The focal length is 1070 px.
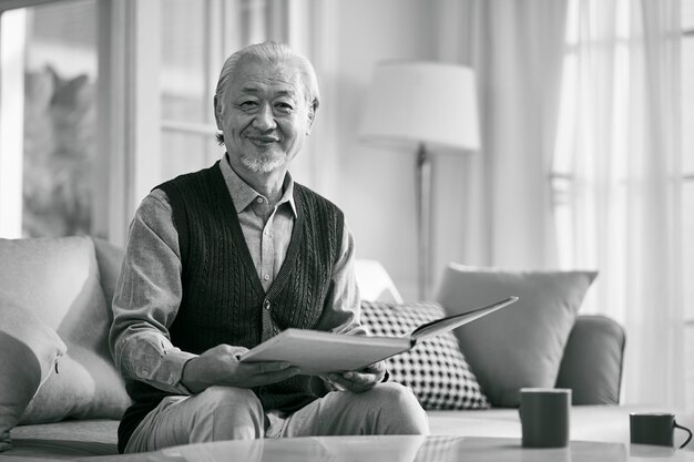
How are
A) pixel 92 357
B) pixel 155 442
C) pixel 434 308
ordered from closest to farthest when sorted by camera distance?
pixel 155 442 → pixel 92 357 → pixel 434 308

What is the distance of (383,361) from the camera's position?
197cm

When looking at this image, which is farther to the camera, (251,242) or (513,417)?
(513,417)

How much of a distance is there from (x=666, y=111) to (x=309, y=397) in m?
2.57

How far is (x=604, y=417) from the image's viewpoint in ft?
9.14

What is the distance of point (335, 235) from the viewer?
2.21 meters

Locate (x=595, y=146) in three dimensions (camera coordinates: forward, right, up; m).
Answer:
(4.29, 1.00, 0.34)

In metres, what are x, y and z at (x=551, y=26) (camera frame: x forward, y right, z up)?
(4.45, 0.85, 0.86)

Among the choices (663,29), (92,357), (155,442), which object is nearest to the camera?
(155,442)

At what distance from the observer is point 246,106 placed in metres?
2.10

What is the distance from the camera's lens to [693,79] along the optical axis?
13.6 ft

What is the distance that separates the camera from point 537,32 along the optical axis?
4496 mm

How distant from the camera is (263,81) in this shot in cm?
209

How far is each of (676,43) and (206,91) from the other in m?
1.82

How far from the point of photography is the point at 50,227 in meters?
8.95

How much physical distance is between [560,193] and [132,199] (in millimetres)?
1871

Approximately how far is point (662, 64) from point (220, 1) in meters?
1.72

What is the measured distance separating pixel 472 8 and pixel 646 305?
1519mm

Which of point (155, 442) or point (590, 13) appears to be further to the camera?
point (590, 13)

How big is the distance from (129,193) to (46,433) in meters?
1.33

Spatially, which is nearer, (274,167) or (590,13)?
(274,167)

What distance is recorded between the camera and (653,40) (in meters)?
4.16

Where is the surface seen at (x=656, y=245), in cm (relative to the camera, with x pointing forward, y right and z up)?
(411, 119, -6)
